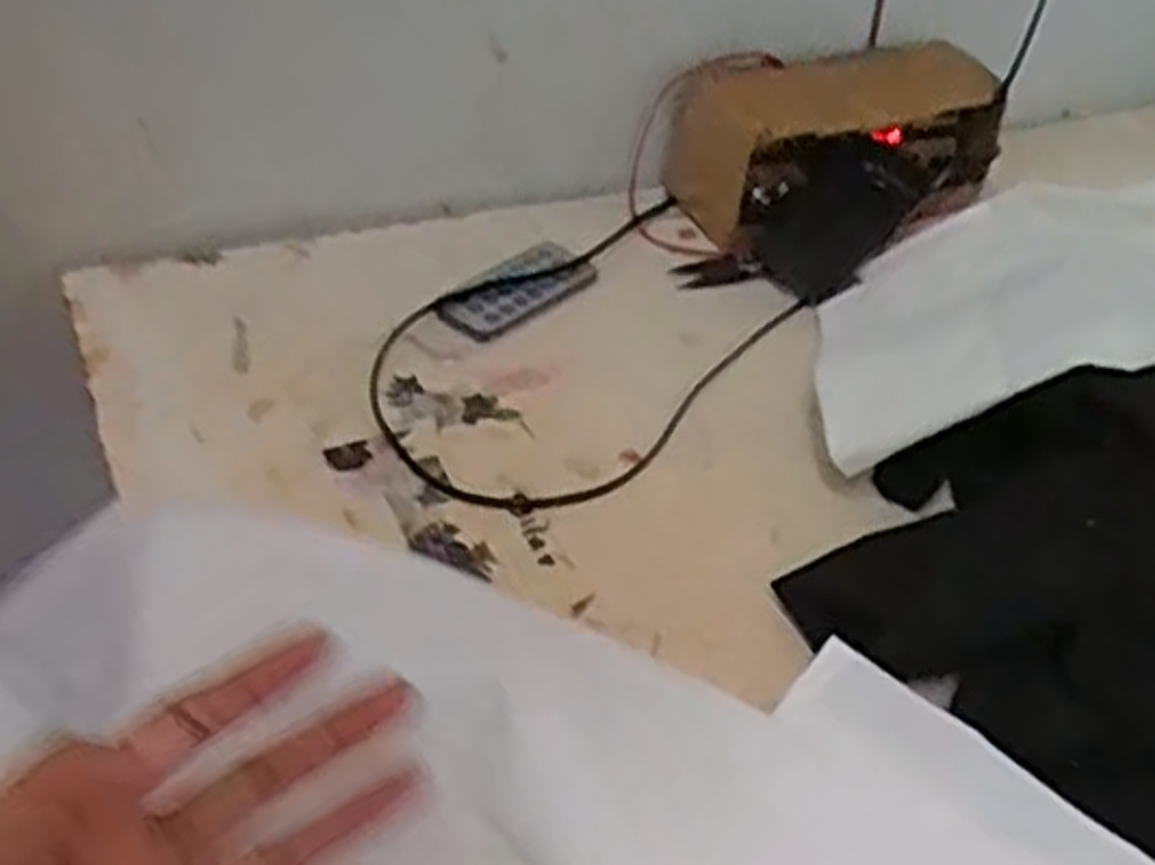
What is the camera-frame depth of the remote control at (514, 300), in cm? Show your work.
Edges: (447, 325), (573, 254)
Real size parallel to the image plane ≈ 7.2 cm
Size in pixels = √((573 - 447)² + (325 - 254)²) = 145 px
Focal length ≈ 1330 px
Depth = focal length · real size / size in pixels = 1330 · 7.2 / 145 = 66.0 cm
